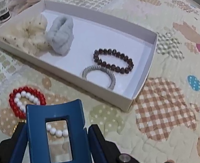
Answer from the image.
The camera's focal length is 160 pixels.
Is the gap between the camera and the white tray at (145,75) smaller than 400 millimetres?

Yep.

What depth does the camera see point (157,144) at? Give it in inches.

It's about 8 inches away.

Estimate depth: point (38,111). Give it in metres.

It's about 0.12 metres away.

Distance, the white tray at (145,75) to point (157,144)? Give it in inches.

Around 4 inches.

